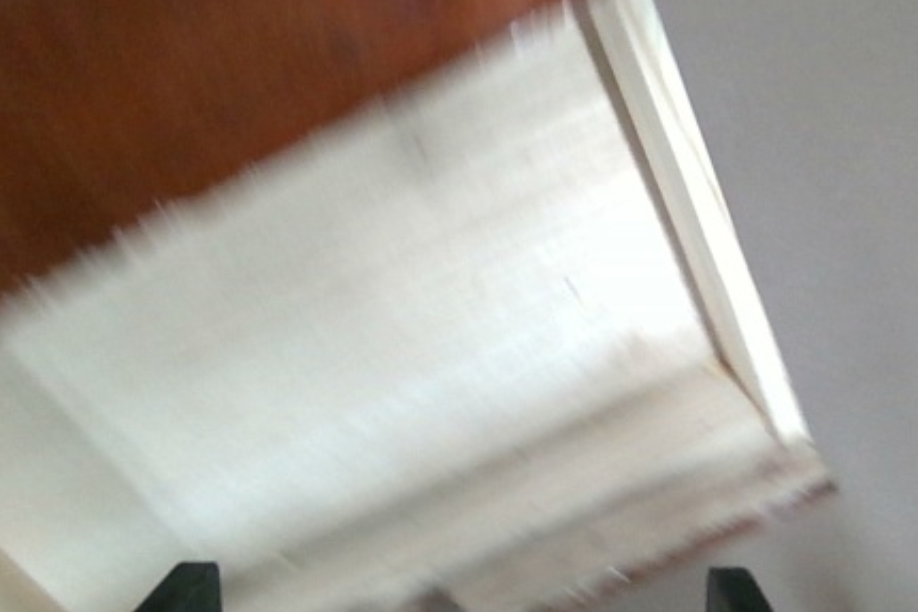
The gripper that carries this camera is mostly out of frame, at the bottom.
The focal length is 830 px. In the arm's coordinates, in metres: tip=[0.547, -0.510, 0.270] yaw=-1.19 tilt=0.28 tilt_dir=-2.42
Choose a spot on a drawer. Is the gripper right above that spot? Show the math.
Drawer: pixel (401, 350)
Where the gripper would land: (444, 278)
Offset right in the picture ≈ -0.021 m
Offset up in the picture ≈ -0.033 m
Picture right, in the arm's axes = (cos(yaw), sin(yaw)) = (cos(-1.19), sin(-1.19)) = (0.372, -0.928)
Picture up, in the arm's axes = (-sin(yaw), cos(yaw)) = (0.928, 0.372)
Move = offset right * picture right + offset up * picture up = -0.021 * (0.372, -0.928) + (-0.033) * (0.928, 0.372) = (-0.038, 0.007) m
New position = tip + move = (0.547, -0.510) + (-0.038, 0.007) = (0.509, -0.503) m
Distance to move = sqrt((-0.038)^2 + 0.007^2) = 0.039 m
Lined up (within 0.02 m)? 0.039 >= 0.02, so no
